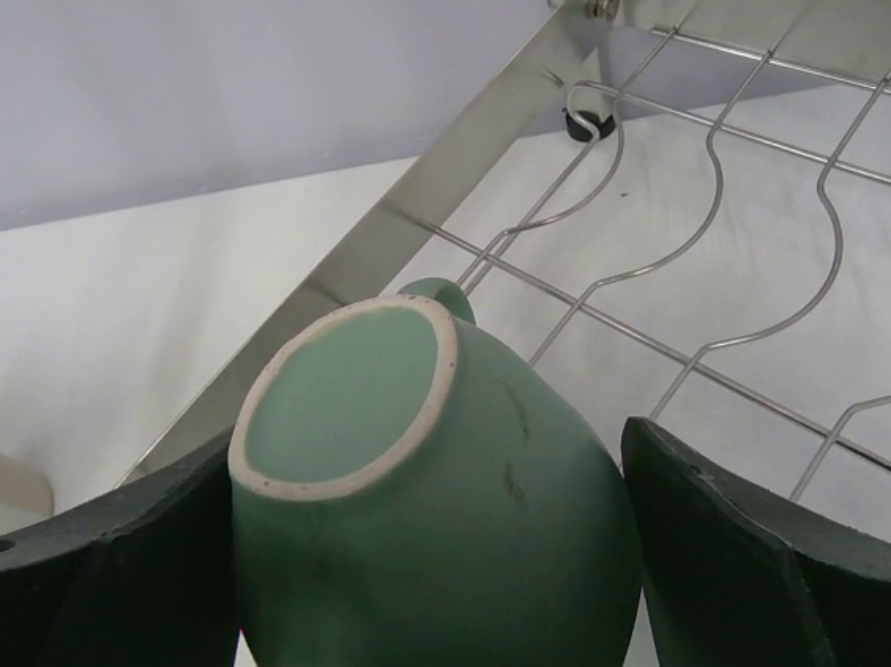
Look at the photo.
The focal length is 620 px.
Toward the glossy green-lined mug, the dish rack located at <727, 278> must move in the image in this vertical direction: down.
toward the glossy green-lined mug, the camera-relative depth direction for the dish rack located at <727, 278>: closer
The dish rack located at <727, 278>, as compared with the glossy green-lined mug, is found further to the right in the image.
